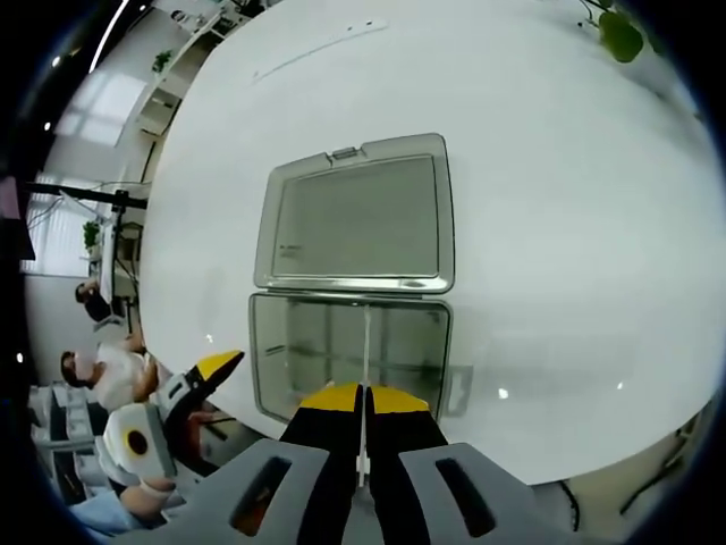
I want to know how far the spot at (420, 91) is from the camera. About 18.3 cm.
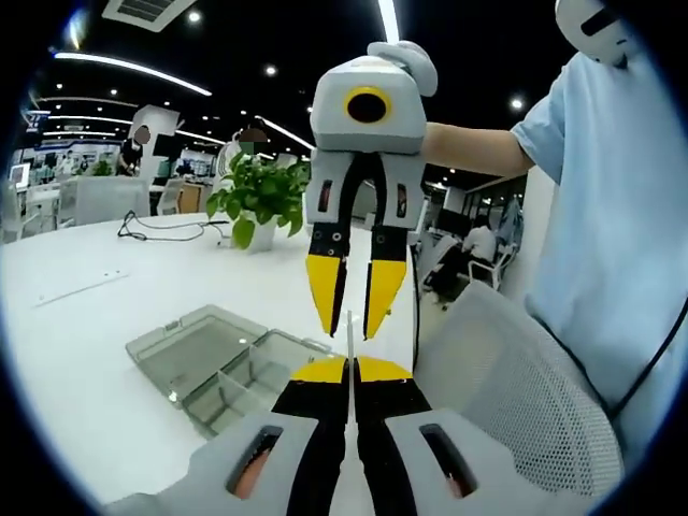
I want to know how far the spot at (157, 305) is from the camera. About 27.1 cm.
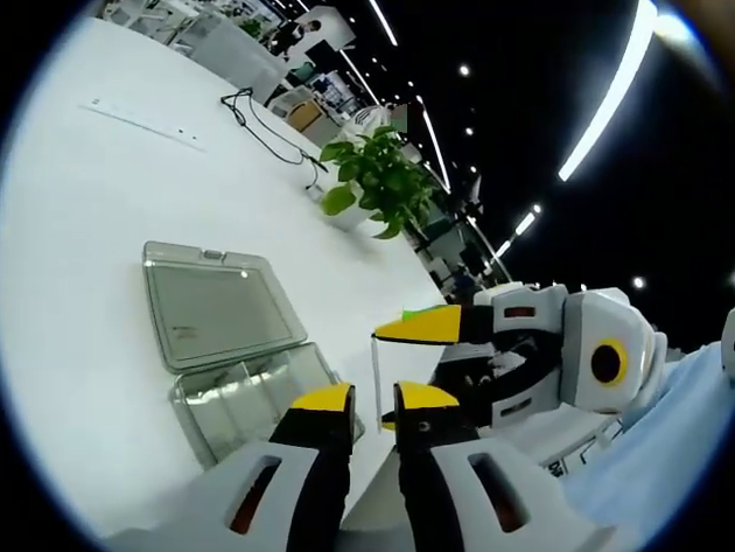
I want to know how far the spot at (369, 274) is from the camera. About 67.5 cm.
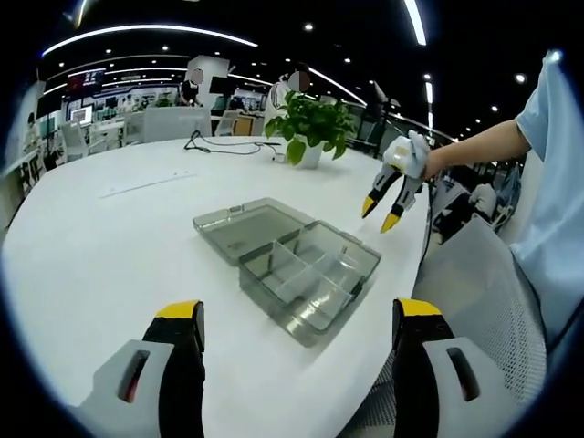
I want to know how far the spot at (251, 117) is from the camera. About 389.9 cm.
